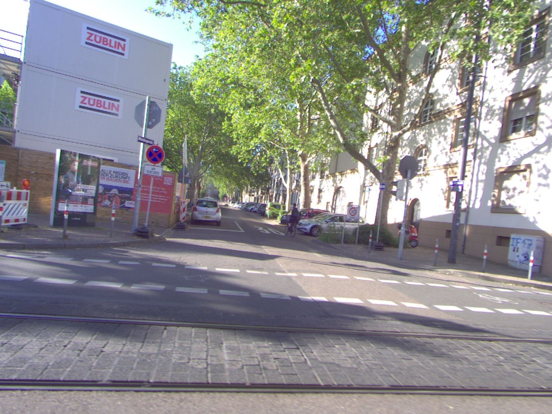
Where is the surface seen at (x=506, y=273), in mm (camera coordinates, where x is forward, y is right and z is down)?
(11979, 8136, 2278)

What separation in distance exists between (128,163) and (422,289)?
14506 millimetres

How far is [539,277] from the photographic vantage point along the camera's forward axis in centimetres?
1223

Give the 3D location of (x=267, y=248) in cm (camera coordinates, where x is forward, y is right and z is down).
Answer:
(1230, -31, 145)

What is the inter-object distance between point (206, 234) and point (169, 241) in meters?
3.29

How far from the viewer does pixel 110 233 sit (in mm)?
10897

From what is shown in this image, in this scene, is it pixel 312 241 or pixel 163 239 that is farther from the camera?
pixel 312 241

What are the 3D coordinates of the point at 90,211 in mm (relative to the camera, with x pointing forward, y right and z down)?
(11584, -6322, 152)

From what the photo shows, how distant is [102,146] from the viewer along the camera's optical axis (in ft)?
53.4

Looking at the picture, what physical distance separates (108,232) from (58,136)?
712 cm

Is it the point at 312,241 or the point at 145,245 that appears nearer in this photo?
the point at 145,245

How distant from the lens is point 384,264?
39.1 feet

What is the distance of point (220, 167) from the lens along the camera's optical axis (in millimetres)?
70172

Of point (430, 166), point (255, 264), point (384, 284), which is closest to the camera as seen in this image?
point (384, 284)

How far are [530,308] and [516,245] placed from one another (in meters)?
7.90

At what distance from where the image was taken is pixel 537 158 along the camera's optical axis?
14.0 meters

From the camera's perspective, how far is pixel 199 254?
9345 millimetres

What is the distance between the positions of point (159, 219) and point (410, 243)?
12.1m

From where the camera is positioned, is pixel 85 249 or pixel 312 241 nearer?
pixel 85 249

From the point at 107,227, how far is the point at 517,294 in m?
13.3

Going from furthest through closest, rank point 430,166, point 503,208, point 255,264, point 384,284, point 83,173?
1. point 430,166
2. point 503,208
3. point 83,173
4. point 255,264
5. point 384,284

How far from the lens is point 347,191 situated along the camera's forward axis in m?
33.2

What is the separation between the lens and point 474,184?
17134 mm
